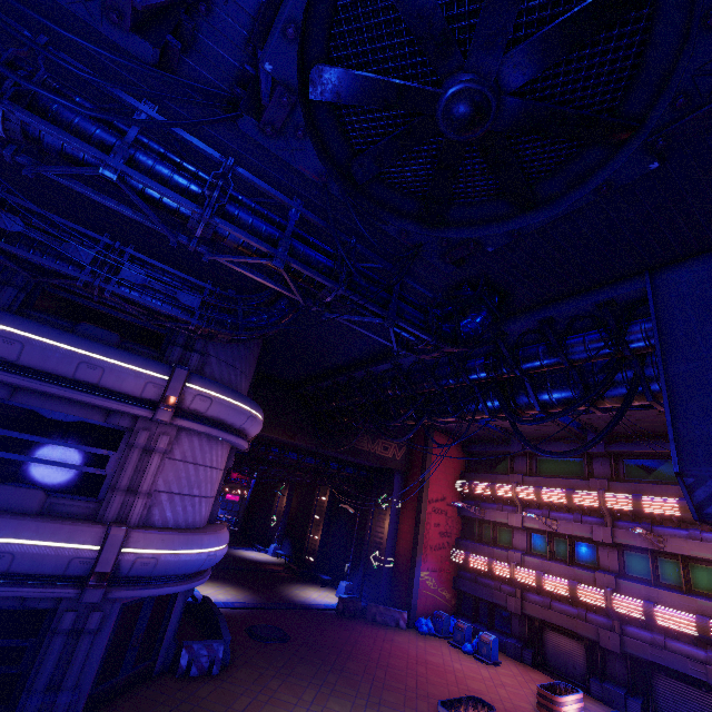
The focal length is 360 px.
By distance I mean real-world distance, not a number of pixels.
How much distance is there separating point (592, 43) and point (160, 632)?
18.0 meters

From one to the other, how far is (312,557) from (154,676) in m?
21.2

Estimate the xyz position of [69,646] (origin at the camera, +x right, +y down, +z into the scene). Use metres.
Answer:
(-7.39, 7.50, 9.18)

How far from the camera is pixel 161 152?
5.70 meters

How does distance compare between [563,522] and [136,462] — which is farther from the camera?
[563,522]

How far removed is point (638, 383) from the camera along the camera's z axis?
9.43 metres

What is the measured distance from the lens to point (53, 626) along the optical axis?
898 cm

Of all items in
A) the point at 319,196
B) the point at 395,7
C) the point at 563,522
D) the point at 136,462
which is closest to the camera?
the point at 395,7

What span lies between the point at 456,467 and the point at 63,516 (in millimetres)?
24154

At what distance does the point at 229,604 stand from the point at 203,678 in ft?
26.2

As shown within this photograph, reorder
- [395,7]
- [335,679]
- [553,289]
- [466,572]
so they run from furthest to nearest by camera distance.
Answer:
[466,572]
[335,679]
[553,289]
[395,7]

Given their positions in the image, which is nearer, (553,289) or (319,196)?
(319,196)

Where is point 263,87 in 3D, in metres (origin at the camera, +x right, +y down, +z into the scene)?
(-1.33, -3.84, 5.09)

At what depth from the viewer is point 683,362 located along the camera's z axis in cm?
722

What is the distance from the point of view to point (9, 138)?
474cm

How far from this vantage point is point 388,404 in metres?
17.9

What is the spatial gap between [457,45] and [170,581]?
1412cm

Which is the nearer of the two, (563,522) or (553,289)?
(553,289)

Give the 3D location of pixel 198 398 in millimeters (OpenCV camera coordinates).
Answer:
(-5040, 1371, 11398)

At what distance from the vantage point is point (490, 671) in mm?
17828

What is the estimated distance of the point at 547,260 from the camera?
8.66 metres

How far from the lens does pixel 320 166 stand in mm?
5922

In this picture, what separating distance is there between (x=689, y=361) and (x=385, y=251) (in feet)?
21.3
